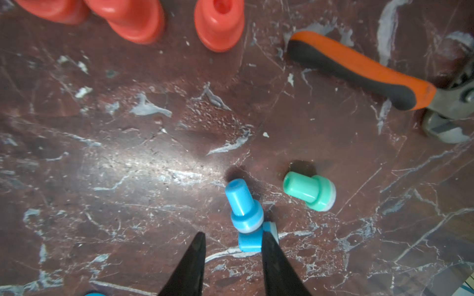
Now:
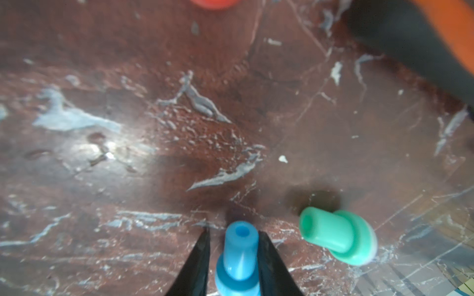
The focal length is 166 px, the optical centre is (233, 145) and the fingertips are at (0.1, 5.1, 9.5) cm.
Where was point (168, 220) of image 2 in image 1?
[193, 178]
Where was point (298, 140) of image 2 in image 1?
[274, 122]
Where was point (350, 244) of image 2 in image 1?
[316, 195]
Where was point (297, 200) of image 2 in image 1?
[280, 167]
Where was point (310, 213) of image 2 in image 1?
[288, 175]
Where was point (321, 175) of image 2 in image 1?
[294, 147]
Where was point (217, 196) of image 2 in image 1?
[225, 161]
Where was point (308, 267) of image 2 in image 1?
[300, 233]
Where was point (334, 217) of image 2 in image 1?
[306, 177]
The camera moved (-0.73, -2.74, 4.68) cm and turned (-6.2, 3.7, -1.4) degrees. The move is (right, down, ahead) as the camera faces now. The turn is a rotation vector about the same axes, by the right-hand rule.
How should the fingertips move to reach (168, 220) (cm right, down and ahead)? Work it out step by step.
Same point in image 1: (193, 178)
Lens distortion: small
Without the rotation = (193, 178) rotated by (6.2, -3.7, 1.4) degrees = (182, 159)
Shift in y = 159 − 220 = -61 px
Pixels from centre = 159 − 145 = 14 px
Depth = (focal length × move down − pixels from centre × move ahead) ÷ shift = (166 × (-2.74) − 14 × 4.68) ÷ (-61) = (-454.84 − 65.52) ÷ (-61) = -520.36 ÷ (-61) = 8.5 cm
Right of the camera ≈ -3.3 cm
Down from the camera ≈ 3.6 cm
From the fingertips = (right, down, depth) − fingertips = (-3.3, 3.6, 8.5) − (0.1, 5.1, 9.5) = (-3.4, -1.5, -1.0) cm
Between the fingers? maybe
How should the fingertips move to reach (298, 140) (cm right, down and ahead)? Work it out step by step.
Same point in image 1: (274, 122)
Lens distortion: small
Without the rotation = (274, 122) rotated by (6.2, -3.7, 1.4) degrees = (264, 105)
Shift in y = 105 − 140 = -35 px
Pixels from centre = 105 − 145 = -40 px
Depth = (focal length × move down − pixels from centre × move ahead) ÷ shift = (166 × (-2.74) − (-40) × 4.68) ÷ (-35) = (-454.84 − (-187.2)) ÷ (-35) = -267.64 ÷ (-35) = 7.6 cm
Right of the camera = (x − centre x) × depth ÷ focal length = (298 − 233) × 7.6 ÷ 166 = 3.0 cm
Down from the camera = (y − centre y) × depth ÷ focal length = (140 − 145) × 7.6 ÷ 166 = -0.2 cm
From the fingertips = (right, down, depth) − fingertips = (3.0, -0.2, 7.6) − (0.1, 5.1, 9.5) = (2.9, -5.3, -1.9) cm
Between the fingers? no
